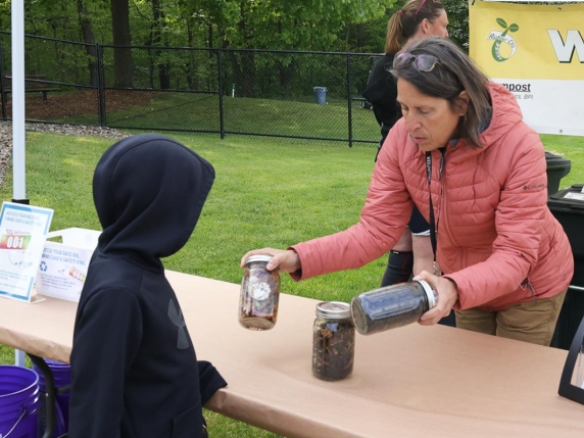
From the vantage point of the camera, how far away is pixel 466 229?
2.41 meters

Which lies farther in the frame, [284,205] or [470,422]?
[284,205]

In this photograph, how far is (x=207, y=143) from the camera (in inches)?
539

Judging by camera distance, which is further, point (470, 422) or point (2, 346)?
point (2, 346)

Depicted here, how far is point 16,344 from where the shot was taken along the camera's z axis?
2.56 m

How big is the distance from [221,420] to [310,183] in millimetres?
6383

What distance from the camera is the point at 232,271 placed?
622 centimetres

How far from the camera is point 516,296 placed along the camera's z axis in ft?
8.16

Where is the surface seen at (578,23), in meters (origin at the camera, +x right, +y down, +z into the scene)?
(1.71, -1.17, 4.75)

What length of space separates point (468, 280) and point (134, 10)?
29.3 meters

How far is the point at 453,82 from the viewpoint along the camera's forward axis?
2.19 meters

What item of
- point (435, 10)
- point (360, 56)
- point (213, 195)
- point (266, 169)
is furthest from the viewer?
point (360, 56)

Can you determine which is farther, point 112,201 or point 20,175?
point 20,175

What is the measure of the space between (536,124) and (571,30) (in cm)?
60

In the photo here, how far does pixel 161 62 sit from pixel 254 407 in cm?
1851

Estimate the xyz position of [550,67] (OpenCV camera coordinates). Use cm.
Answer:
(161, -94, 493)

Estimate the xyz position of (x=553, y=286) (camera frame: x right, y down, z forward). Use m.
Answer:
(0.84, 0.21, 2.50)

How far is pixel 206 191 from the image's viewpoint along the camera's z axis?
1813mm

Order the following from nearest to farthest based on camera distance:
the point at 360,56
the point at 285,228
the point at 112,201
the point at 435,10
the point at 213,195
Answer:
the point at 112,201
the point at 435,10
the point at 285,228
the point at 213,195
the point at 360,56

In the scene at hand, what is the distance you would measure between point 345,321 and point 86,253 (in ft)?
3.69

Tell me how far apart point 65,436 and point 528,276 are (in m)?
1.76

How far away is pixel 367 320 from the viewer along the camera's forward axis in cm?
186

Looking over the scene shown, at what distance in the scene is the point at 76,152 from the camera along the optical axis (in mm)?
11808
